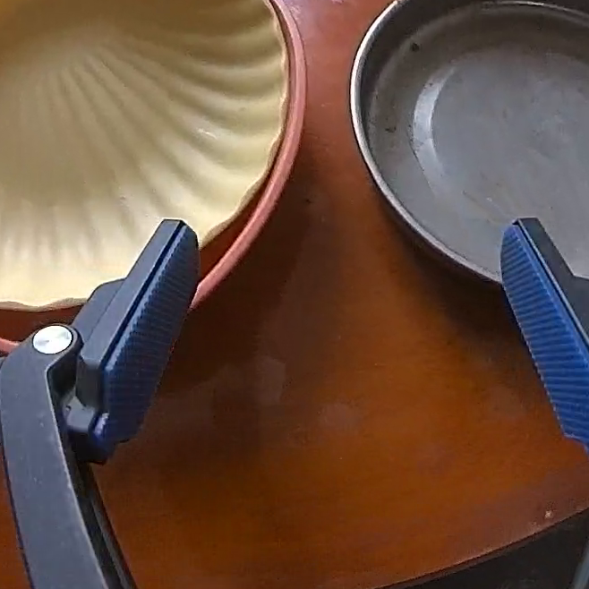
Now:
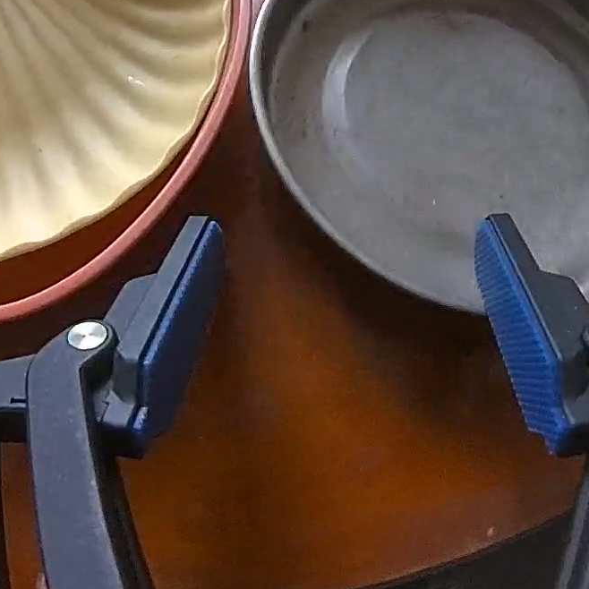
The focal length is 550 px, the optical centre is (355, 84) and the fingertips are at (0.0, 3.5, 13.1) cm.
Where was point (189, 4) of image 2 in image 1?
[249, 60]
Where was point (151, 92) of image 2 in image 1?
[222, 143]
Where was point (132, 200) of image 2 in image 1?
[215, 239]
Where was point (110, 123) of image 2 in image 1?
[187, 173]
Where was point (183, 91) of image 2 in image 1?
[252, 141]
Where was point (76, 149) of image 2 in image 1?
[157, 197]
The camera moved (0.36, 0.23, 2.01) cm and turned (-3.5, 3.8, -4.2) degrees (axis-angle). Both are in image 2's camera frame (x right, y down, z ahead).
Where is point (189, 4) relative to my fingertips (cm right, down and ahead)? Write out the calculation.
In image 1: (249, 60)
Lens distortion: too large to triangulate
Depth by eye: about 16.1 cm
Right of the camera: about -5.1 cm
Down from the camera: about -2.4 cm
From the fingertips = (right, down, depth) - fingertips = (-5.1, -2.4, 16.1) - (0.0, 3.5, 13.1) = (-5.1, -5.9, 3.0) cm
Between the fingers? no
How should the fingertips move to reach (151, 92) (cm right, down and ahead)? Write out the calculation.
In image 1: (222, 143)
Lens distortion: too large to triangulate
Depth by eye: about 14.9 cm
Right of the camera: about -5.8 cm
Down from the camera: about 0.2 cm
From the fingertips = (right, down, depth) - fingertips = (-5.8, 0.2, 14.9) - (0.0, 3.5, 13.1) = (-5.8, -3.3, 1.8) cm
Between the fingers? no
